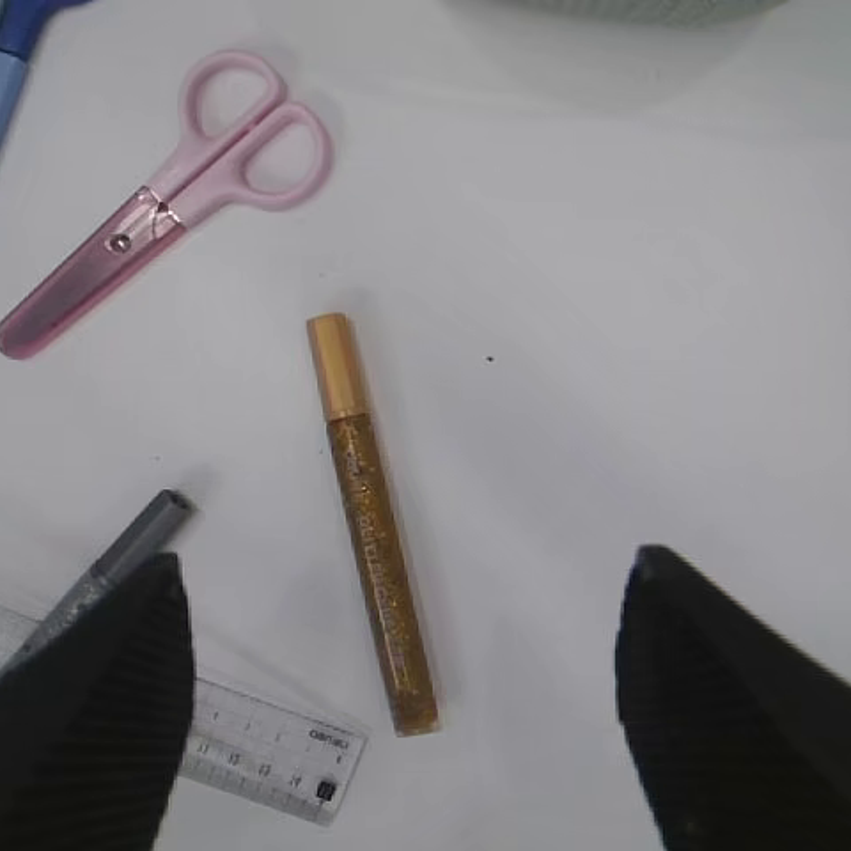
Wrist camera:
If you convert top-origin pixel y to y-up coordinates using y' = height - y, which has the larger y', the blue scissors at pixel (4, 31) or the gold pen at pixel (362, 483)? the blue scissors
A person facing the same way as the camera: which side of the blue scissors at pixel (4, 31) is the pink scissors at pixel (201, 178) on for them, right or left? right
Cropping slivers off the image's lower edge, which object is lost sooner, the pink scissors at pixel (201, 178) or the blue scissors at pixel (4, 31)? the pink scissors
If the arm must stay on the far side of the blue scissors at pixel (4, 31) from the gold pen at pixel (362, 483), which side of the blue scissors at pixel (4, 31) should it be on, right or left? left
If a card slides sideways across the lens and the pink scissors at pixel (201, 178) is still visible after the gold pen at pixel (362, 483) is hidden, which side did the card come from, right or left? right
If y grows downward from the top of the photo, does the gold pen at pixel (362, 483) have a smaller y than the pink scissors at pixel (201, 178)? no
